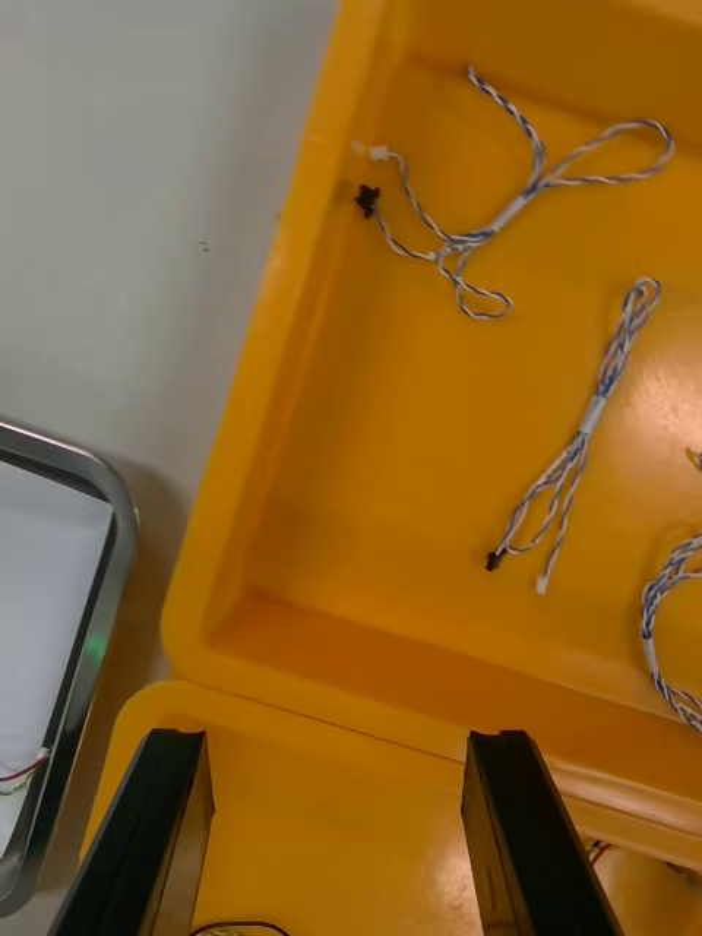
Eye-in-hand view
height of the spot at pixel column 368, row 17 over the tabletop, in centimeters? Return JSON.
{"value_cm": 5.7}
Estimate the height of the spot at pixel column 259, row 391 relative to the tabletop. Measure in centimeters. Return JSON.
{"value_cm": 6.3}
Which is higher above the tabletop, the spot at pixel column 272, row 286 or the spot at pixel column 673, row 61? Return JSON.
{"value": "spot at pixel column 272, row 286"}
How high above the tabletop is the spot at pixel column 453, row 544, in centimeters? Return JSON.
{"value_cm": 0.0}
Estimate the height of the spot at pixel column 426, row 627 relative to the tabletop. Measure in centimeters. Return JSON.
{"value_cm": 0.0}
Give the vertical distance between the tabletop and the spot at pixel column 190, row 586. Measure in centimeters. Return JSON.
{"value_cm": 6.5}
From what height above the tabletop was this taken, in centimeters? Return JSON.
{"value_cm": 28.5}
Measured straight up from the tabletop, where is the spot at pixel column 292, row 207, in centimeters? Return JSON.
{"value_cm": 6.0}
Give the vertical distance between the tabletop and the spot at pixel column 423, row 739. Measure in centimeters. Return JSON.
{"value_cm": 6.4}
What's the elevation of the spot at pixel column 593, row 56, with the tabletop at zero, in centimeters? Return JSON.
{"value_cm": 2.9}
